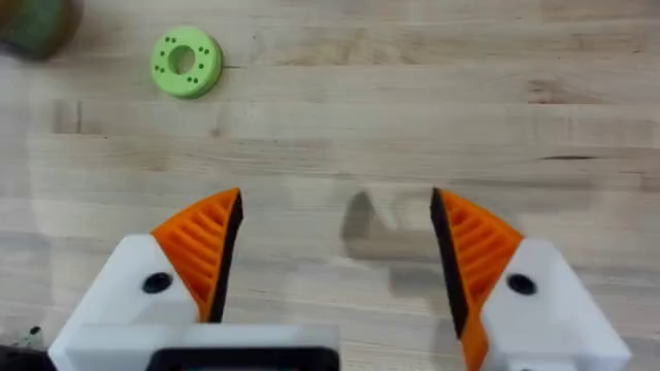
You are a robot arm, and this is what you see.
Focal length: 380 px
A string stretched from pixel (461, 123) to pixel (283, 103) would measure 21.2 cm.
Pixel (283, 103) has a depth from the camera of 46.4 cm.
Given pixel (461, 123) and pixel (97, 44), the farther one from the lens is pixel (97, 44).
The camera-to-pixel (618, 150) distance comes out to 39.7 cm.
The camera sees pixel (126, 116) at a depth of 50.0 cm.
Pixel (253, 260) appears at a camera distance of 45.8 cm.
